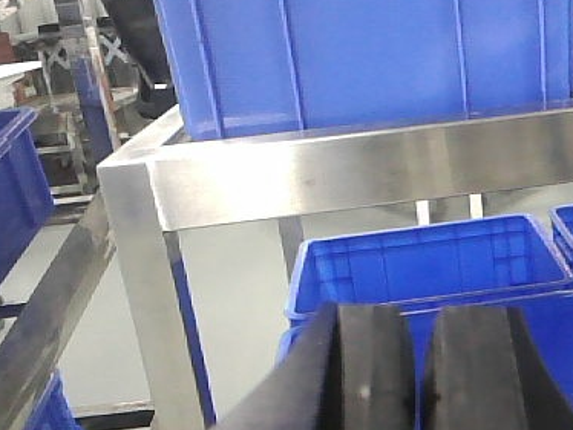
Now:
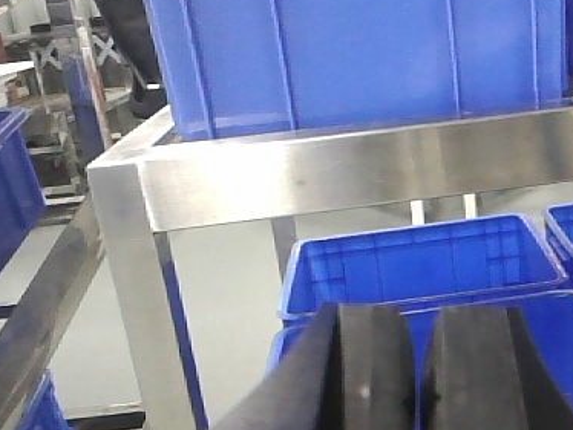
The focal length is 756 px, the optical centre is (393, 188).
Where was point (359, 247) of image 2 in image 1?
[365, 246]
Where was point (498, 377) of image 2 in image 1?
on the gripper
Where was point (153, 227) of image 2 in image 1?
[163, 226]
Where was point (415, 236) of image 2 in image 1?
[422, 236]
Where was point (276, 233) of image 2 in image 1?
[283, 232]
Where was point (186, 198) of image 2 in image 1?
[195, 197]
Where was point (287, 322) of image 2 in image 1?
[294, 321]
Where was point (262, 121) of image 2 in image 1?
[271, 121]
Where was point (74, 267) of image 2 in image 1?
[82, 266]
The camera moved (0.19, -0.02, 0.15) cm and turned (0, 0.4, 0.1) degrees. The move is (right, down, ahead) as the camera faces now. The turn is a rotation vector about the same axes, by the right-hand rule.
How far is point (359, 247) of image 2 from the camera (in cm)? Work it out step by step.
Same point in image 1: (365, 246)
Lens distortion: small
With the camera's turn undone = (365, 246) rotated by (0, -0.4, -0.1) degrees = (360, 246)
Disparity in x = 360 - 359 = 1 px, too small to triangulate
Estimated depth ~ 135.3 cm
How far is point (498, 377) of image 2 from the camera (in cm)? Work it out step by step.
Same point in image 1: it moves with the camera, so can't triangulate
Estimated depth ~ 9.6 cm
